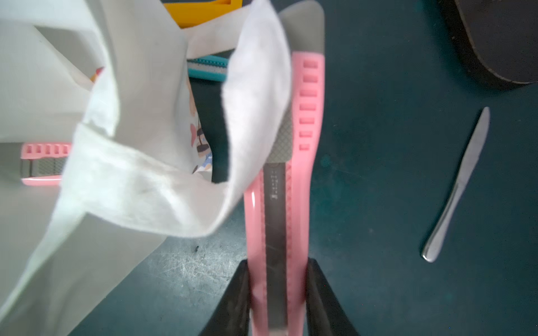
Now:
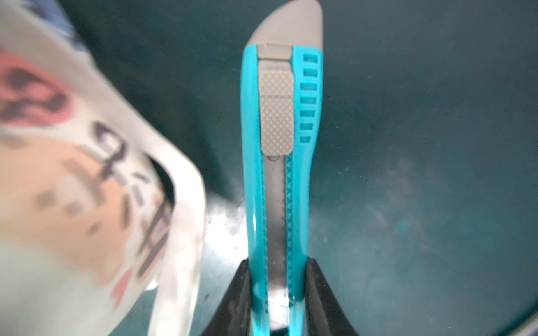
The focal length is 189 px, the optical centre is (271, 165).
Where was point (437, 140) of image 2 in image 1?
[330, 98]
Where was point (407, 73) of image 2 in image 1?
hidden
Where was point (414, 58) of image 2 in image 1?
hidden
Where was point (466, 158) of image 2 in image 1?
[352, 105]
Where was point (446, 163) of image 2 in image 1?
[341, 111]
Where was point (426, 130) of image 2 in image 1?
hidden
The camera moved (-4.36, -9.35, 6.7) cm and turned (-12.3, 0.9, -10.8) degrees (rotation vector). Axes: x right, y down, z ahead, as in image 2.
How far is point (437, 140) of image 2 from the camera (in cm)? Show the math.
In image 1: (330, 98)
Lens distortion: small
Corrected for the turn = (330, 98) rotated by (12.3, -0.9, 10.8) degrees = (349, 62)
Shift in x = 349 - 437 = -88 px
Pixels from centre = 349 - 271 = 78 px
Depth = (focal length × move right - pixels from centre × move ahead) / shift = (189 × (-4.36) - 78 × 6.7) / (-88) = (-824.04 - 522.6) / (-88) = -1346.64 / (-88) = 15.3 cm
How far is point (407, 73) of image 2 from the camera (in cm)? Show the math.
In image 1: hidden, so can't triangulate
Depth by eye ≈ 14.2 cm
